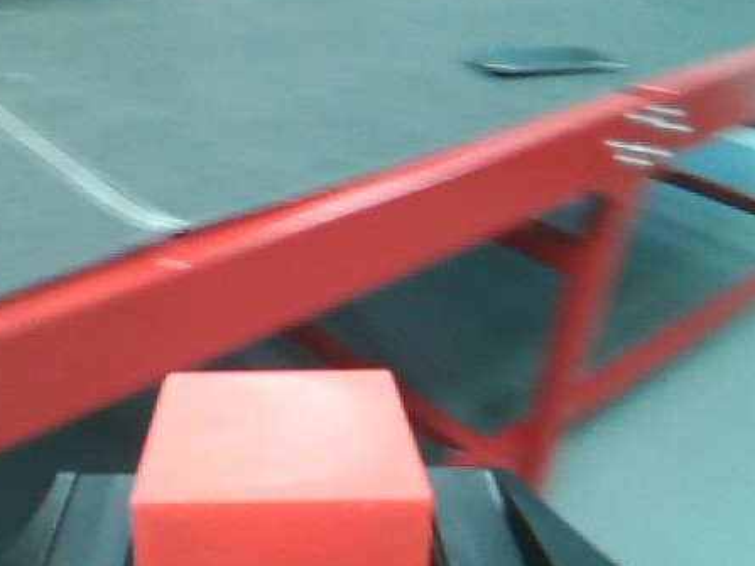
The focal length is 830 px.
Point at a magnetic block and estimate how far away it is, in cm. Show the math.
Pixel: (282, 544)
Endpoints: (134, 549), (433, 549)
Apparent size = 433 − 134 = 299 px
True size ≈ 3.4 cm
Distance = focal length × true size ÷ apparent size = 830 × 3.4 ÷ 299 = 9.4 cm
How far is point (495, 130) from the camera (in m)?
0.87
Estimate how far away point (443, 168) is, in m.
0.77
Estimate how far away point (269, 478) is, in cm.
9.6
